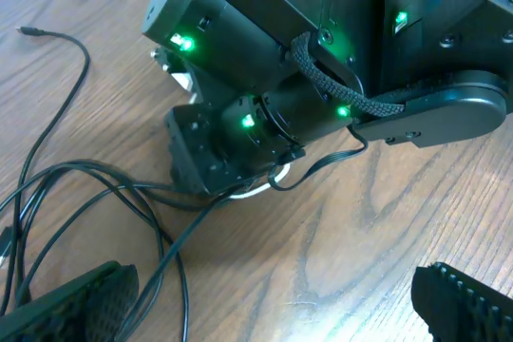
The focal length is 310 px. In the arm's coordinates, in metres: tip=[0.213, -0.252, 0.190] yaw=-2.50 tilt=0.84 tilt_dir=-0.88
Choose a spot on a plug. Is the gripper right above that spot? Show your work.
Plug: at (1, 250)
Going straight down, the gripper lands at: (287, 289)
Gap right in the image ≈ -0.281 m
Gap up in the image ≈ 0.033 m
Image right, in the arm's axes = (cos(yaw), sin(yaw)) = (cos(-2.50), sin(-2.50)) = (-0.801, -0.598)
Image up, in the arm's axes = (-sin(yaw), cos(yaw)) = (0.598, -0.801)
Move = gap right × image right + gap up × image up = -0.281 × (-0.801, -0.598) + 0.033 × (0.598, -0.801) = (0.245, 0.142) m
Target = tip + move = (0.213, -0.252) + (0.245, 0.142) = (0.458, -0.110) m
Length of the move = √(0.245² + 0.142²) = 0.283 m
Lined up (within 0.02 m)? 0.283 ≥ 0.02, so no
